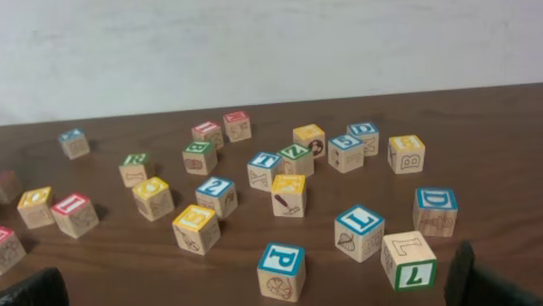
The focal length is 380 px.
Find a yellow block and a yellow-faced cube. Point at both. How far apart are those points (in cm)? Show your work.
Yellow block: at (287, 182), depth ≈ 36.9 cm
Yellow-faced cube: at (194, 224), depth ≈ 33.5 cm
Difference across the image ≈ 9.2 cm
Depth difference = 36.9 − 33.5 = 3.4 cm
Distance = √(difference across the image² + depth difference²) = √(9.2² + 3.4²) = 9.8 cm
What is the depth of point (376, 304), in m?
0.280
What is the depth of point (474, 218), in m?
0.345
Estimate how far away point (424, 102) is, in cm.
56.4
